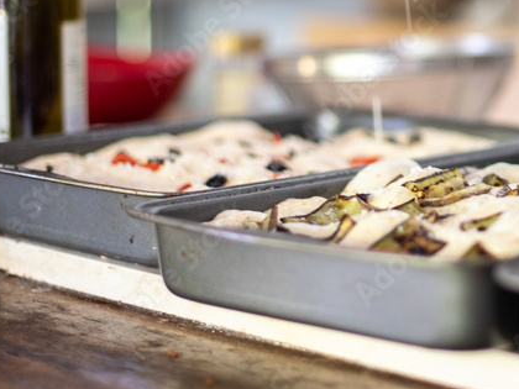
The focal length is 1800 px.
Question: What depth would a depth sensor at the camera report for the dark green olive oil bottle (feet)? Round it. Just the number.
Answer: 5

